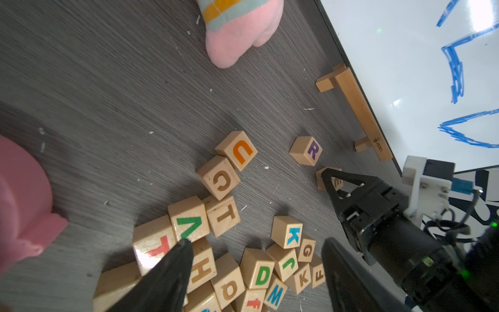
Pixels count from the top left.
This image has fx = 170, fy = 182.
- offset fingertips→the stand at 358,110, gripper frame, all three axes
Give it in centimeters. A rough figure will do.
- right: 16 cm / up: 2 cm / forward: 20 cm
